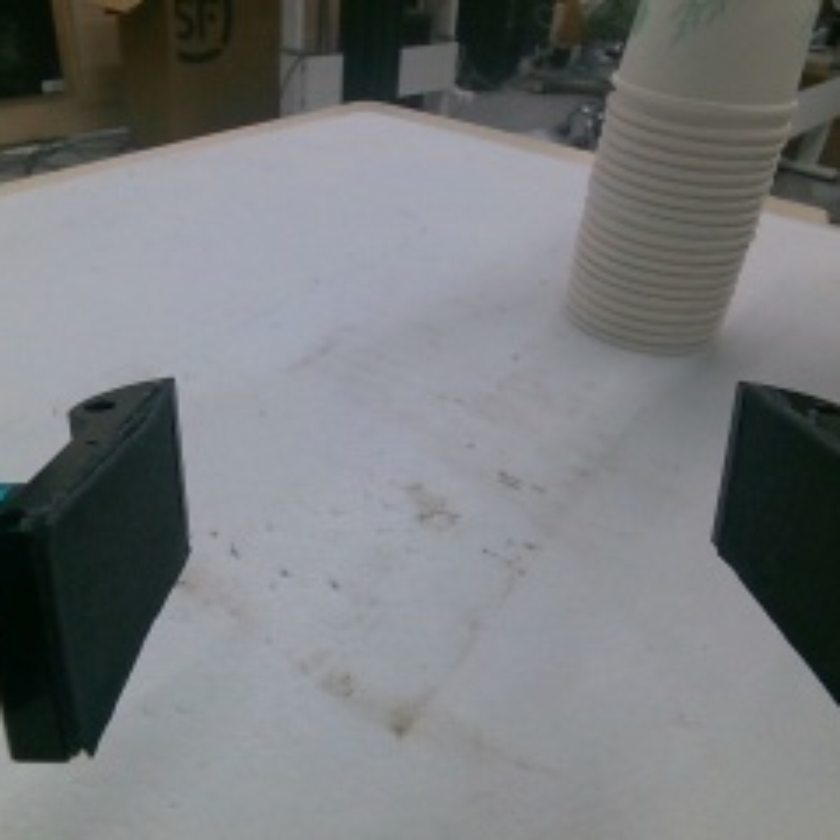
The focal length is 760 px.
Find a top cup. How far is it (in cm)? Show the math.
Location: (715, 50)
Opposite edges: (624, 52), (806, 52)
Span in pixels = 806 − 624 = 182 px
Actual span ≈ 6.4 cm
Depth = focal length × actual span ÷ span in pixels = 760 × 6.4 ÷ 182 = 26.7 cm
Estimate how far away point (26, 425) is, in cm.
25.6
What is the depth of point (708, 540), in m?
0.23
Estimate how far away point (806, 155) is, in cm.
293.5
